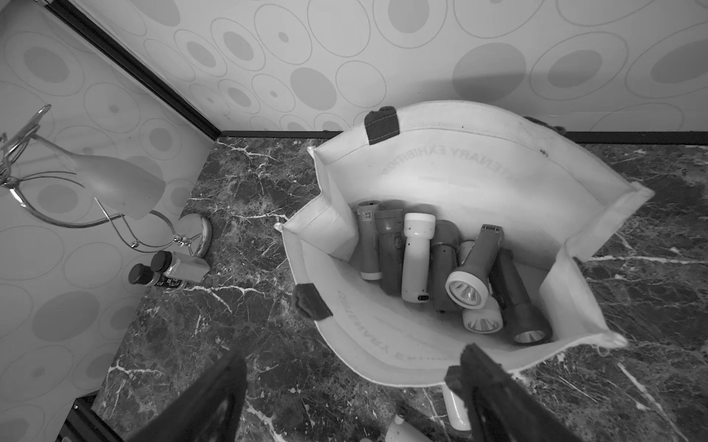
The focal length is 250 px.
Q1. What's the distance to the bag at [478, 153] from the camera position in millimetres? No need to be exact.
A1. Somewhere near 280 mm.

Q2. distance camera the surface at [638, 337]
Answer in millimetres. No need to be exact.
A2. Close to 305 mm.

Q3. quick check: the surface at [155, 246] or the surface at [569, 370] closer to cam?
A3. That's the surface at [569, 370].

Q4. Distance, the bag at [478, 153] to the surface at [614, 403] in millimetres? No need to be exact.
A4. I'd say 321 mm.

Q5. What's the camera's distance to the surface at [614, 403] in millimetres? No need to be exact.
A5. 293 mm.

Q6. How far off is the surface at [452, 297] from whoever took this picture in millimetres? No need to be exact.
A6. About 315 mm from the camera.

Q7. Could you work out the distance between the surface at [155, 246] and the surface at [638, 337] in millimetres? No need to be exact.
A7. I get 996 mm.

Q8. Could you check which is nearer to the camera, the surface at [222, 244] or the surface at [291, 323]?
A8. Closer: the surface at [291, 323]

